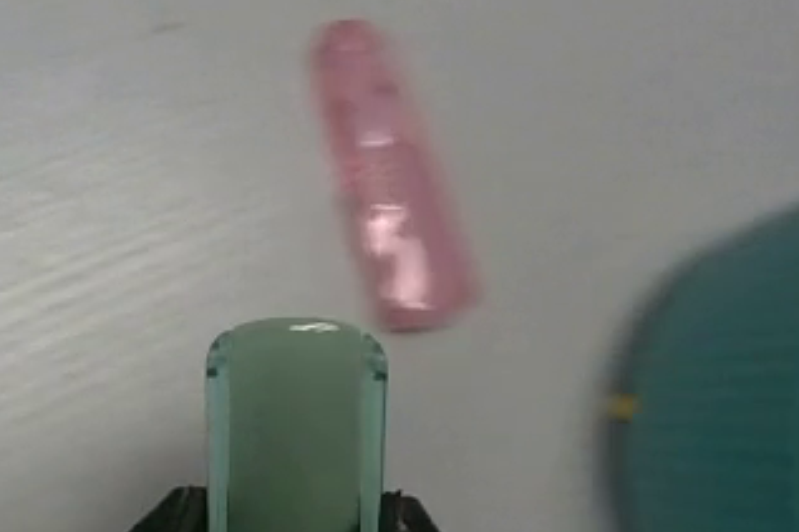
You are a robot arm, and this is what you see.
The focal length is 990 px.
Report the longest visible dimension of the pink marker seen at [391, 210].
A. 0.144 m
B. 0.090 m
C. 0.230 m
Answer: B
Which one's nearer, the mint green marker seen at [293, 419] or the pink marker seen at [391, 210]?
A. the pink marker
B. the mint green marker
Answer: B
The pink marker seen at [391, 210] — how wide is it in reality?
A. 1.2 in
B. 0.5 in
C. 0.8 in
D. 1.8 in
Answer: A
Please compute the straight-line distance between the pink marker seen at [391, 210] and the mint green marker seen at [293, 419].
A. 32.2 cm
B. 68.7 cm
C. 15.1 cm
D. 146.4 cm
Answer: C
